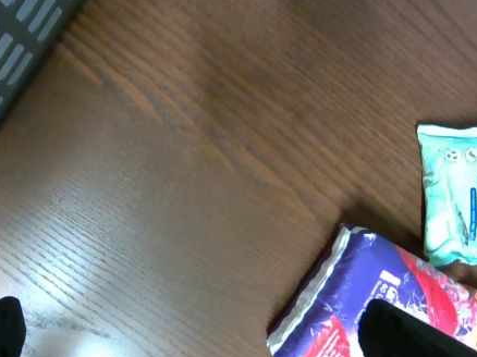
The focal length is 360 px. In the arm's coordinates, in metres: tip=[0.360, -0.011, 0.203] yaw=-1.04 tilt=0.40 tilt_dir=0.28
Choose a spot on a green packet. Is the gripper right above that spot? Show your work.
Green packet: at (472, 156)
Spot straight below the gripper: (163, 215)
Error right in the image: about 0.255 m
Error up in the image: about 0.055 m
Image right, in the arm's axes = (cos(yaw), sin(yaw)) = (cos(-1.04), sin(-1.04)) = (0.506, -0.862)
Image up, in the arm's axes = (-sin(yaw), cos(yaw)) = (0.862, 0.506)
Move = error right * image right + error up * image up = 0.255 * (0.506, -0.862) + 0.055 * (0.862, 0.506) = (0.176, -0.192) m
New position = tip + move = (0.360, -0.011) + (0.176, -0.192) = (0.536, -0.203) m
Distance to move = sqrt(0.176^2 + (-0.192)^2) = 0.260 m
Lined up (within 0.02 m)? 0.260 >= 0.02, so no
